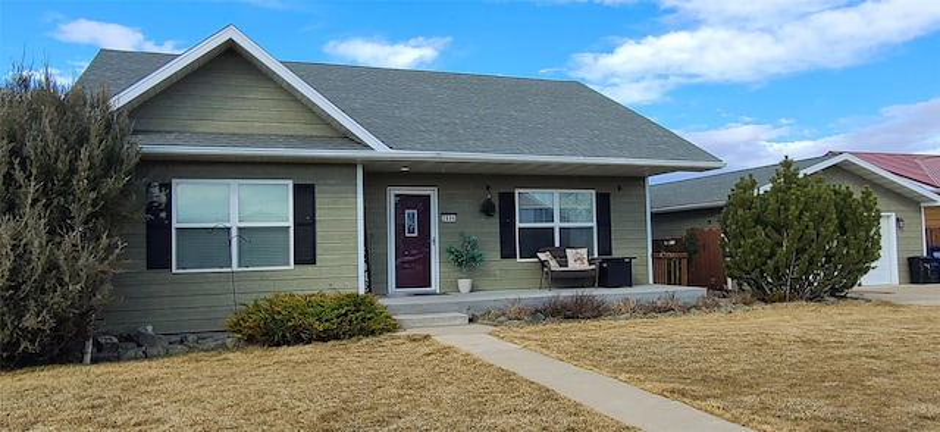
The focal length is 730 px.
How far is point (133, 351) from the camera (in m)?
8.31
